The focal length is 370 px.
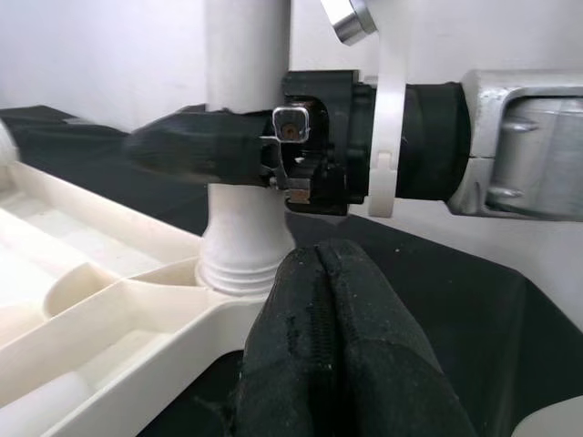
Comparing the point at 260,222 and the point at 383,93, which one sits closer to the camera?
the point at 383,93

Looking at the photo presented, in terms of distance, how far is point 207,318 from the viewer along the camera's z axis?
0.185 meters

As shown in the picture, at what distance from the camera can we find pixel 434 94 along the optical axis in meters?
0.127

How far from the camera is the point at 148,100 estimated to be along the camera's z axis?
60.3 cm

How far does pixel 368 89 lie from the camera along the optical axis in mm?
129

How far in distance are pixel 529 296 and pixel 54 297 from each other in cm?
33.0

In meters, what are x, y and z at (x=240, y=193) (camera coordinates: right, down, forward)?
(-0.025, -0.011, 0.171)

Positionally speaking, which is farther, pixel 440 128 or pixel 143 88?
pixel 143 88

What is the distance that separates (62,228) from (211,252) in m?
0.196

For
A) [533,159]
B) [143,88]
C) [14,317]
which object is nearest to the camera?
[533,159]

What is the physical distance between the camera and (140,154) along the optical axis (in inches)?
5.43

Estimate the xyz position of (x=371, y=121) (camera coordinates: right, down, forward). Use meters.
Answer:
(0.026, -0.033, 0.126)

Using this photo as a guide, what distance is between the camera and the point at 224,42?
0.444 feet

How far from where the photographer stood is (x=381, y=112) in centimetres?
12.3

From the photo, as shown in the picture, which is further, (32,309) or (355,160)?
(32,309)

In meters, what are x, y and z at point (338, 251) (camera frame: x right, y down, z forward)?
(0.010, 0.008, 0.084)

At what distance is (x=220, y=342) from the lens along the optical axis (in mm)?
195

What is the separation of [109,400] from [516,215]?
0.165m

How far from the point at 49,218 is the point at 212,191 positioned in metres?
0.230

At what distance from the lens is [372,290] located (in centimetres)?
6.9

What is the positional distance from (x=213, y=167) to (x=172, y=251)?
0.142 meters

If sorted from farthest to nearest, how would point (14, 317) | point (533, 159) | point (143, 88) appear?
point (143, 88) → point (14, 317) → point (533, 159)

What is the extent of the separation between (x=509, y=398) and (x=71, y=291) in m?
0.246
